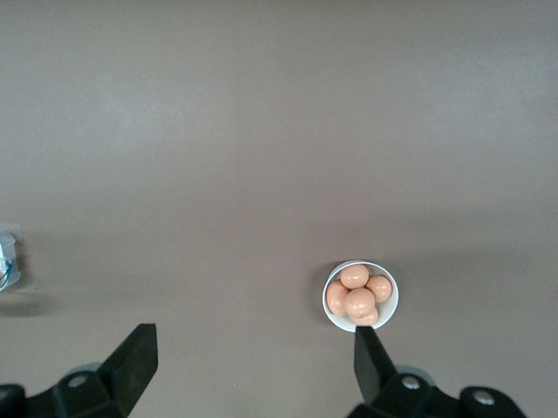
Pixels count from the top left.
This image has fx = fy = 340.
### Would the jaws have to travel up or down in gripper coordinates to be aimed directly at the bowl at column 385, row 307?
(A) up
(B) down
(B) down

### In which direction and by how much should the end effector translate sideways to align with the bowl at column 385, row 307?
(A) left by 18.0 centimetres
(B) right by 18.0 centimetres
(B) right by 18.0 centimetres

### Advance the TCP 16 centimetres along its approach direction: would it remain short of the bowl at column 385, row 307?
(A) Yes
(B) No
(A) Yes

